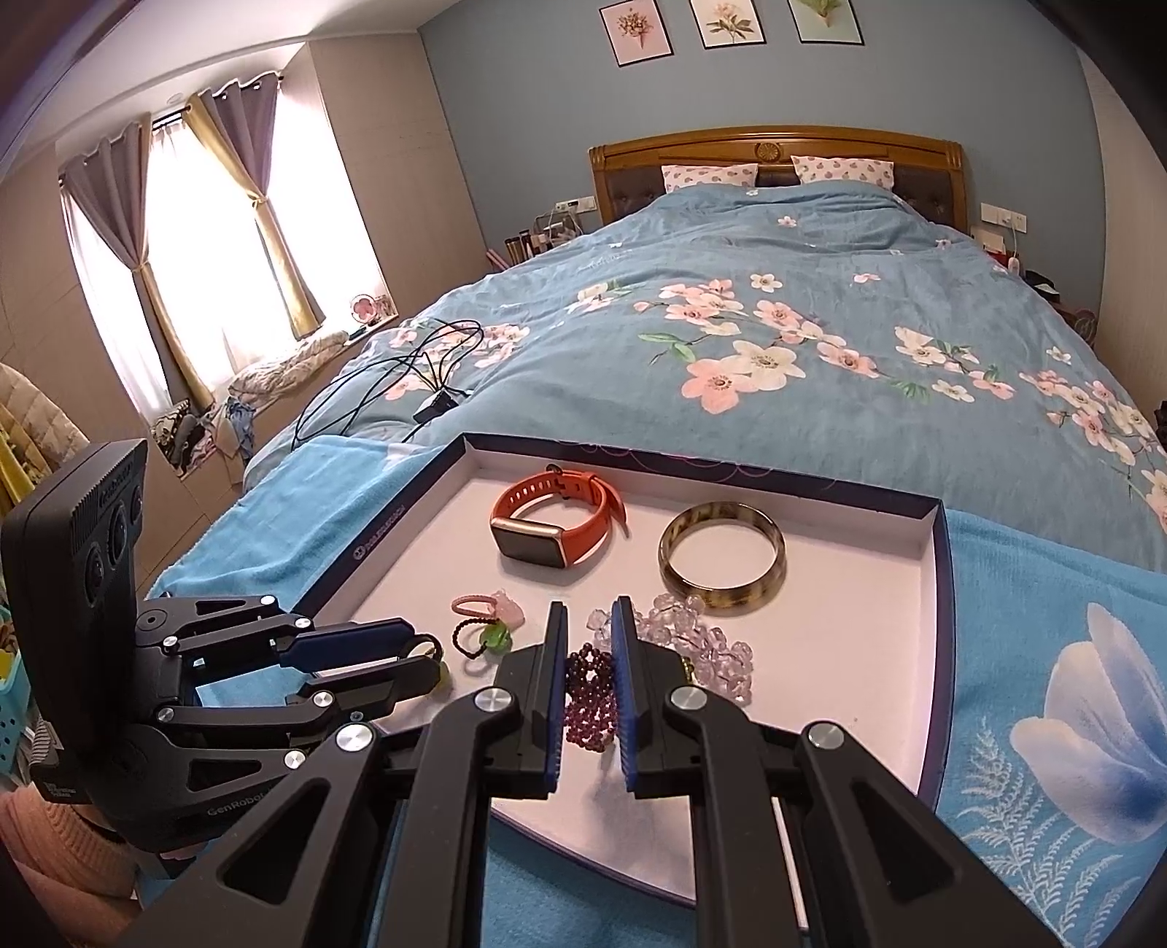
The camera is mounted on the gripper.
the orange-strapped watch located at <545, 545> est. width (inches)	3
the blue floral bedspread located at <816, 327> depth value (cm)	56
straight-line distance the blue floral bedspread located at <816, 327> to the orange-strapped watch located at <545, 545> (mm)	574
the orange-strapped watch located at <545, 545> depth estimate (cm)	22
